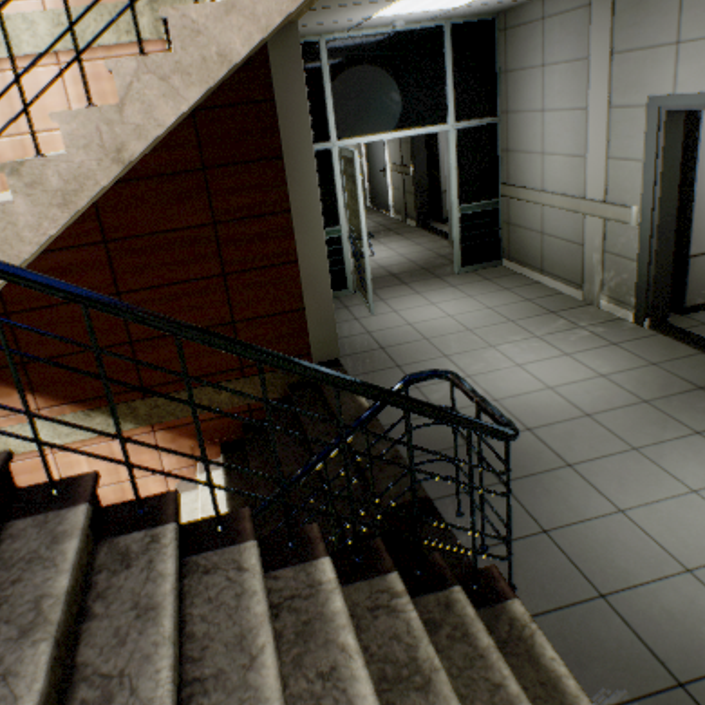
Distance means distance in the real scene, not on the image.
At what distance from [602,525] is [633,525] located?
17 centimetres

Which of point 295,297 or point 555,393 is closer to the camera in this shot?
point 555,393

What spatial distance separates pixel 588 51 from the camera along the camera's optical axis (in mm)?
5856

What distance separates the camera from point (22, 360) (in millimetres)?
5247

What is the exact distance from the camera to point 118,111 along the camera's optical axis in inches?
94.2

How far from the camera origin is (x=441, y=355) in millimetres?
5925

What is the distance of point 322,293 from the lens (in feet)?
19.0

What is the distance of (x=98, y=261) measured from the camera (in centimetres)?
511

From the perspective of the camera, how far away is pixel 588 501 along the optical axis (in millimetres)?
3774

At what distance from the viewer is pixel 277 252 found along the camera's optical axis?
5.54 meters

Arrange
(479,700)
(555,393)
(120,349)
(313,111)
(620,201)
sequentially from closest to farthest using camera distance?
1. (479,700)
2. (555,393)
3. (120,349)
4. (620,201)
5. (313,111)

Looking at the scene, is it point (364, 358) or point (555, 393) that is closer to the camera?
point (555, 393)

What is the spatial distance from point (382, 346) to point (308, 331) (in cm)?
86

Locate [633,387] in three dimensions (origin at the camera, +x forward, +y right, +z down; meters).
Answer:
(4.98, 2.28, 0.26)

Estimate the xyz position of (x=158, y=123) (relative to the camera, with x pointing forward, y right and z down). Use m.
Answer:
(2.46, -0.87, -1.03)

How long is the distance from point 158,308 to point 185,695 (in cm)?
414

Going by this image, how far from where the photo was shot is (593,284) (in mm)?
6624

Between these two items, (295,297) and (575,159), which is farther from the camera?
(575,159)

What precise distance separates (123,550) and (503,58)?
737 cm

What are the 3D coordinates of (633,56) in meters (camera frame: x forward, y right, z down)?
(5.34, 2.54, -2.73)

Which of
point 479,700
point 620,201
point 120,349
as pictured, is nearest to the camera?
point 479,700

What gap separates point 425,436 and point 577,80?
4226mm

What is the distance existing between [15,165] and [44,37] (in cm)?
282
